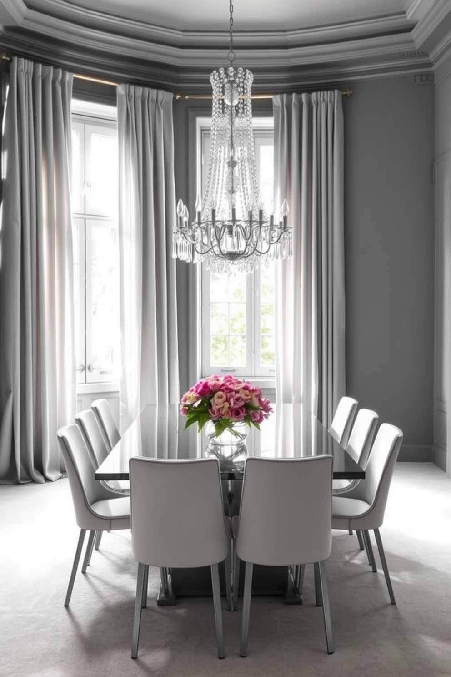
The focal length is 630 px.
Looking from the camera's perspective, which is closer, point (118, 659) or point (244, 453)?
point (118, 659)

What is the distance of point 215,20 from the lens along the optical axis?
17.3 ft

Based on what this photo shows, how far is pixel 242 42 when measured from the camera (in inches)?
216

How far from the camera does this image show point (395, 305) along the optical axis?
5.74m

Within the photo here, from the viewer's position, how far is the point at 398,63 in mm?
5531

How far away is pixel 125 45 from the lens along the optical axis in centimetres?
534

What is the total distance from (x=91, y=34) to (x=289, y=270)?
2.55 meters

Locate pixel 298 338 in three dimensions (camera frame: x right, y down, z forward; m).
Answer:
(0.65, 0.00, 5.70)

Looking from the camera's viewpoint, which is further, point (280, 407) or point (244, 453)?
point (280, 407)

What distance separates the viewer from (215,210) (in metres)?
3.64

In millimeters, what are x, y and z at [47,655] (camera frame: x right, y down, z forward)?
(-678, 1211, 2424)

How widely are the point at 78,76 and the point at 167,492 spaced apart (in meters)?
4.22

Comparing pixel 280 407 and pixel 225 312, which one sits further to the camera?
pixel 225 312

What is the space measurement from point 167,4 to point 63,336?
2.75m

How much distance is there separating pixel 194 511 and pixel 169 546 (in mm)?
169

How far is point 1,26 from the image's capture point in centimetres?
479

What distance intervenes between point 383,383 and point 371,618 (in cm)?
324

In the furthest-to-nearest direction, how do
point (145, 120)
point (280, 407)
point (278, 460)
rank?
1. point (145, 120)
2. point (280, 407)
3. point (278, 460)

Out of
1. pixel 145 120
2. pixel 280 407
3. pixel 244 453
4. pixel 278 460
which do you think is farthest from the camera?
pixel 145 120

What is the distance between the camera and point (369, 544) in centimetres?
323

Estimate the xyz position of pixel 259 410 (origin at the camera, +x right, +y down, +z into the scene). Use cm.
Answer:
(15, 33, 287)

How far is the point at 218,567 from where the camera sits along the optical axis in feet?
10.3

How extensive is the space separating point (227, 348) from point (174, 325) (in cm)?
68
